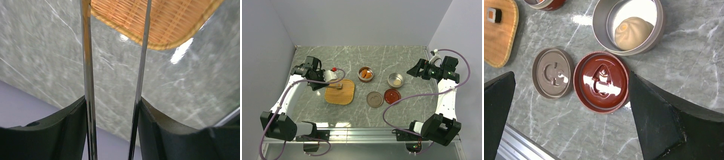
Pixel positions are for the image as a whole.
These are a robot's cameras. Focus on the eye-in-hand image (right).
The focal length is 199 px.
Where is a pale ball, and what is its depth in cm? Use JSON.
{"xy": [632, 31], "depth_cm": 30.7}
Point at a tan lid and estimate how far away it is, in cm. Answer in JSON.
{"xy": [552, 73], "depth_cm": 45.8}
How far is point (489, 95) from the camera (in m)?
0.11
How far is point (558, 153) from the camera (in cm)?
44.5
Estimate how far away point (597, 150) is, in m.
0.39
